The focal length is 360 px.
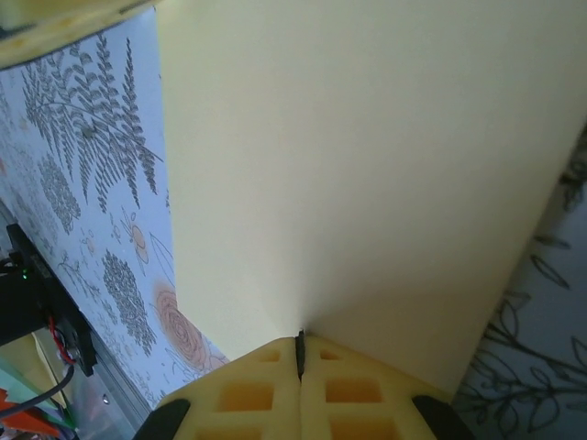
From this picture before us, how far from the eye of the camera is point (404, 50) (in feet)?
0.17

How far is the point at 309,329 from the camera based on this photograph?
0.295 ft

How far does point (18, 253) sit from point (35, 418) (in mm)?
443

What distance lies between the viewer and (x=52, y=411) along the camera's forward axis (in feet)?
2.12

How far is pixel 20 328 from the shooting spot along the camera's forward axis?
0.33m

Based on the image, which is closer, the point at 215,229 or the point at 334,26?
the point at 334,26

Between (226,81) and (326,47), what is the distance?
3.0 cm

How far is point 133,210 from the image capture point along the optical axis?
14.7 centimetres

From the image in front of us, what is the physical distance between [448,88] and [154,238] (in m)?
0.12

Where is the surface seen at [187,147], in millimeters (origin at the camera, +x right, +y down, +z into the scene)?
(-31, -21, 103)

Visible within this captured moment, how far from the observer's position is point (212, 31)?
81mm

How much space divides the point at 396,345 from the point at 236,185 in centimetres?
5.4

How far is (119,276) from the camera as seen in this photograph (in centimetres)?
19.1

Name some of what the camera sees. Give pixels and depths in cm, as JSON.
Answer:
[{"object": "pale yellow sheet", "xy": [368, 164], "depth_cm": 6.4}]

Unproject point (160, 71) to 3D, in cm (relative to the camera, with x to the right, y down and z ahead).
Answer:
(-3.8, -4.2, 10.1)

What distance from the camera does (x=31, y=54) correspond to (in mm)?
80

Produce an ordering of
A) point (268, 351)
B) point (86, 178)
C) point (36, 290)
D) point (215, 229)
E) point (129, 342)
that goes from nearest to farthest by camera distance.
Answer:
1. point (268, 351)
2. point (215, 229)
3. point (86, 178)
4. point (129, 342)
5. point (36, 290)

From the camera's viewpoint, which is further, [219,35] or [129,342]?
[129,342]
